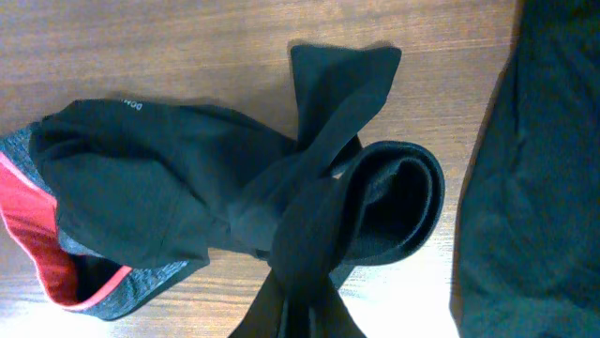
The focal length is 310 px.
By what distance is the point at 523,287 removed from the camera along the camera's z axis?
30.9cm

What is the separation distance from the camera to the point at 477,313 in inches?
12.25

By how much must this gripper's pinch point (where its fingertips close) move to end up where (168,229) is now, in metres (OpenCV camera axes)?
(-0.131, 0.027, 0.213)

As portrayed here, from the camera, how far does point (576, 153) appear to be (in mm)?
314

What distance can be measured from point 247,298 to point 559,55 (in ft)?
1.39

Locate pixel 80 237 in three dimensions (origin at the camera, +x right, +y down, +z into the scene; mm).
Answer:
(-212, 67, 293)

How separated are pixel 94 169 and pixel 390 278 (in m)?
0.33

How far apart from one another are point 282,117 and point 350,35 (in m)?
0.12

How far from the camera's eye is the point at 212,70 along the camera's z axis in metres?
0.35

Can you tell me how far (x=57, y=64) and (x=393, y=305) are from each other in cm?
48.8

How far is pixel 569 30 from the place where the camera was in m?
0.31

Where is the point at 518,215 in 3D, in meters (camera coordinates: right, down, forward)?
(0.233, 0.049, 0.316)

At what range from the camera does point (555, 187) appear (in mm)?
315

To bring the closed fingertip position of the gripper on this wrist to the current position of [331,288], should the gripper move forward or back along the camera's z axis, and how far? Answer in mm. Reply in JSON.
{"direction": "back", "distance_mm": 21}

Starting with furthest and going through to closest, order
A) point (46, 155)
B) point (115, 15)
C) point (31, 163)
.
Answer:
point (115, 15) > point (31, 163) > point (46, 155)

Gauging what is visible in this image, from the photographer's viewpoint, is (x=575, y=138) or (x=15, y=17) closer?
(x=575, y=138)

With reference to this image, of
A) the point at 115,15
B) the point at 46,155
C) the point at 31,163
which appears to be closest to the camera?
the point at 46,155

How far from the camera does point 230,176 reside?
31.9 cm

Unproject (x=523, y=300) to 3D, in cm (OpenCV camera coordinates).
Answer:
(23.1, 13.5, 30.7)

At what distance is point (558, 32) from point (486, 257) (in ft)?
0.81

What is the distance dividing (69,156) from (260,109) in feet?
0.65

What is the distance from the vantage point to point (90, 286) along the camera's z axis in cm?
33.9

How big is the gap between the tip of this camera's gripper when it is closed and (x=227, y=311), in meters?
0.29

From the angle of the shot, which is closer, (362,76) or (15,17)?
(362,76)

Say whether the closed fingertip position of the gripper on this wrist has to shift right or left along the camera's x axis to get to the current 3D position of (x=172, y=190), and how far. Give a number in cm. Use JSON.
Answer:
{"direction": "left", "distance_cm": 12.8}

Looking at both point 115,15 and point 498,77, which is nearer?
point 498,77

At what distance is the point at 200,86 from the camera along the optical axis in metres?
0.35
